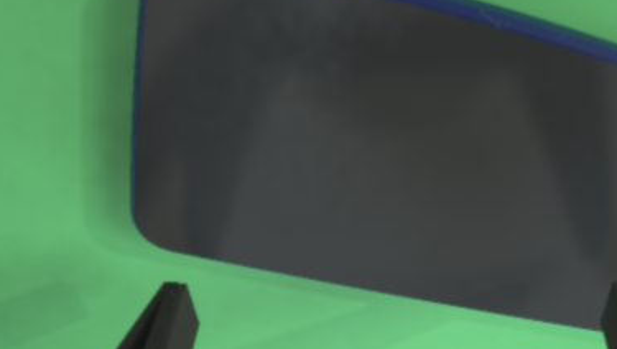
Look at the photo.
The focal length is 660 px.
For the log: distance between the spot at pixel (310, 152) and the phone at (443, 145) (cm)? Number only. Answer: 3
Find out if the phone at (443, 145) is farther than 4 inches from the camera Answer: yep
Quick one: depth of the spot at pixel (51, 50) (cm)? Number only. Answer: 13
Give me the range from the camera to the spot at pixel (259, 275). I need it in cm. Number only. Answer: 16
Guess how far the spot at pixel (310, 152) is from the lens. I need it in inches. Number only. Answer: 5
